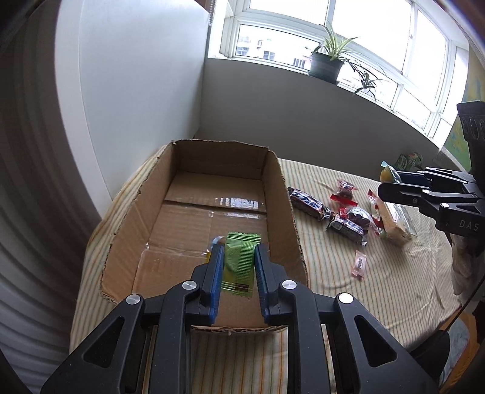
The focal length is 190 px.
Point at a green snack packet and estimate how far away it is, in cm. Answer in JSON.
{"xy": [239, 260], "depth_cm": 11.5}
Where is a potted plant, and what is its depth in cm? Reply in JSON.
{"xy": [326, 65], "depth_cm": 55.6}
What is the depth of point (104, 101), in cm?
16.7
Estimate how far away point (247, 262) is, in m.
0.114
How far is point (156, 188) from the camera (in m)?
0.235
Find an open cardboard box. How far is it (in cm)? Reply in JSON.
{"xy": [282, 194], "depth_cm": 23.2}
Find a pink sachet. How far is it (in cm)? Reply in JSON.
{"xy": [359, 263], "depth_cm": 22.4}
